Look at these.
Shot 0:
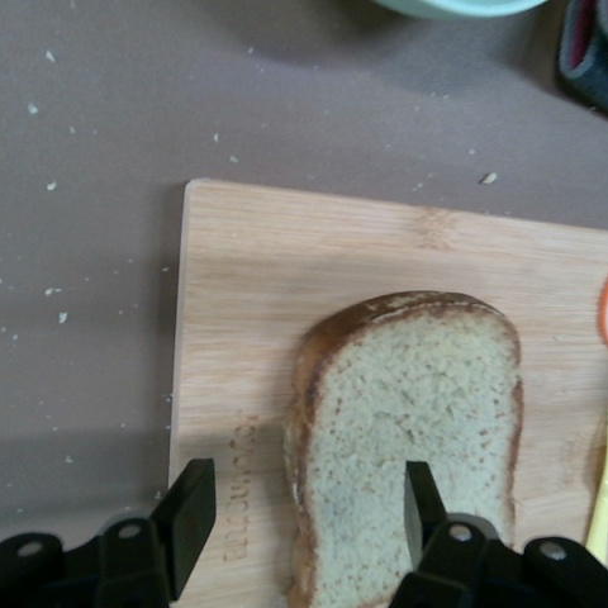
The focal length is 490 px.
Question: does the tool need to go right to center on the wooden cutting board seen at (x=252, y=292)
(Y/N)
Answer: N

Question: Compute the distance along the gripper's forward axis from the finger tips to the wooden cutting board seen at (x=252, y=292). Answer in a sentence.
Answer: Projected onto the approach axis, the distance from the fingertips to the wooden cutting board seen at (x=252, y=292) comes to 2.7cm.

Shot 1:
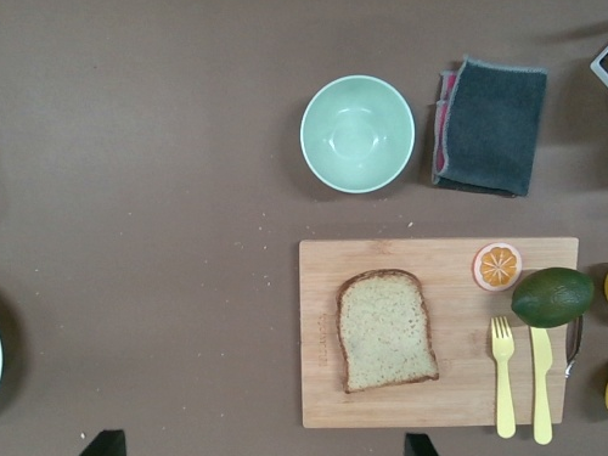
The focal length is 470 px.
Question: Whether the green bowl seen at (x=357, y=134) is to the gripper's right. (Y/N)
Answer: Y

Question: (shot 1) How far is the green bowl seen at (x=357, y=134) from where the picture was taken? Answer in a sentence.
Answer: The image puts the green bowl seen at (x=357, y=134) at a depth of 53.1cm.

